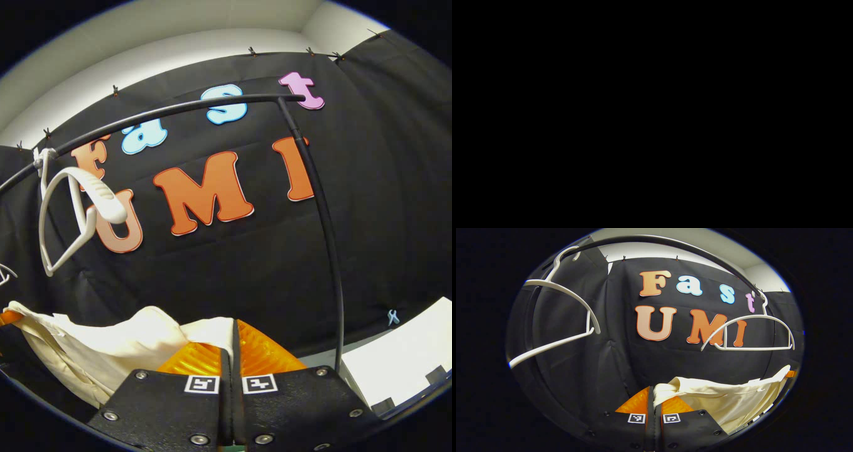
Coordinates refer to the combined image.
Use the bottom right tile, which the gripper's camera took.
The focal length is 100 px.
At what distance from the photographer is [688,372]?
32.38 inches

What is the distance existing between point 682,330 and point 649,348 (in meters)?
0.333

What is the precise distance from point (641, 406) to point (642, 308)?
2.581 feet

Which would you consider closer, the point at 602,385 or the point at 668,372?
the point at 602,385

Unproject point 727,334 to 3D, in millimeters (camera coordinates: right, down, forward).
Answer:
(644, -63, 695)

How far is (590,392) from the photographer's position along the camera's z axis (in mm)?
544

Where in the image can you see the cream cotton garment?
[729, 402]

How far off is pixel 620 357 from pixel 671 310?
663 mm

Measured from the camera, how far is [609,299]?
0.749m

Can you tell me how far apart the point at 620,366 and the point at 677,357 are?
54.9 centimetres

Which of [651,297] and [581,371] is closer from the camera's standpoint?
[581,371]

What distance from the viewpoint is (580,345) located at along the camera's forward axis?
1.720 ft

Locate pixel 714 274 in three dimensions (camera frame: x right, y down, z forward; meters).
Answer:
(0.586, -0.736, 0.620)

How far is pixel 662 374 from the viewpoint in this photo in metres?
0.868

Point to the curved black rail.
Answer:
(673, 243)

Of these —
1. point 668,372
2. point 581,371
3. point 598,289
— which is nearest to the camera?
point 581,371

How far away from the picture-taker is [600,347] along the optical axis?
0.715 meters

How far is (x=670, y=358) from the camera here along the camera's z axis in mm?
827

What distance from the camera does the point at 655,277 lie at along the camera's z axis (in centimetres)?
70.3

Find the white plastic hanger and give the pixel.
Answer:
(751, 332)
